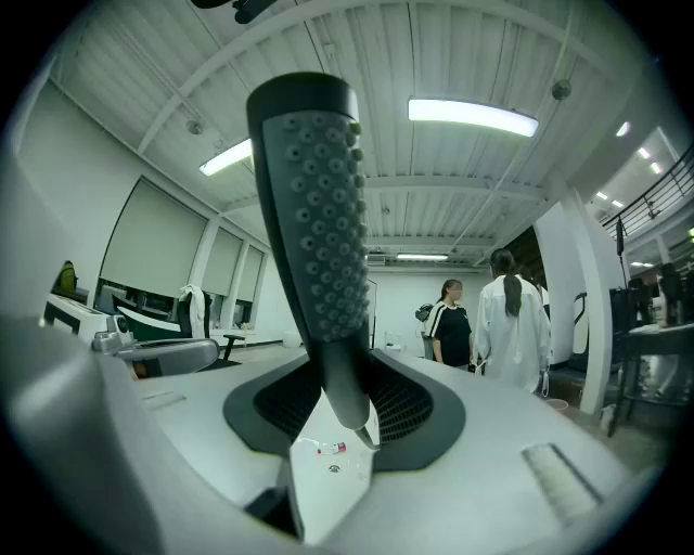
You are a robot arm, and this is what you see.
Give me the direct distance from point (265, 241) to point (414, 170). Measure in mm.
About 3723 mm.

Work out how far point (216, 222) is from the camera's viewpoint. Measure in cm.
Somewhere near 276.7 cm.

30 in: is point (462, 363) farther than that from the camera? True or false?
True

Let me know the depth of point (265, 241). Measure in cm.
Depth: 396.4 cm.

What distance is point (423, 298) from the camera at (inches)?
It's 171.2 in away.

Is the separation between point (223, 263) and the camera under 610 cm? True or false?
True

